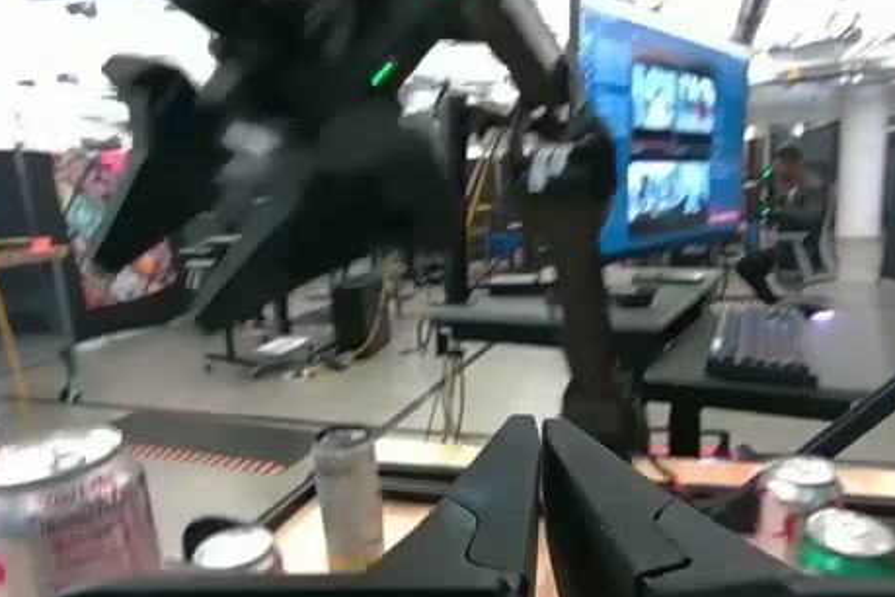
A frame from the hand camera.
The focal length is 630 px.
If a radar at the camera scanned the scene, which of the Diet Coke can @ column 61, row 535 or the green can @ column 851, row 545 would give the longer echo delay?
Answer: the green can
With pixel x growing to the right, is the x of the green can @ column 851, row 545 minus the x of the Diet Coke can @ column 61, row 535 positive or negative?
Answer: positive
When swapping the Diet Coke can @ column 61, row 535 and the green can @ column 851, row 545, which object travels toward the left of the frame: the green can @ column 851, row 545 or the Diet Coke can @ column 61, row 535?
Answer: the green can
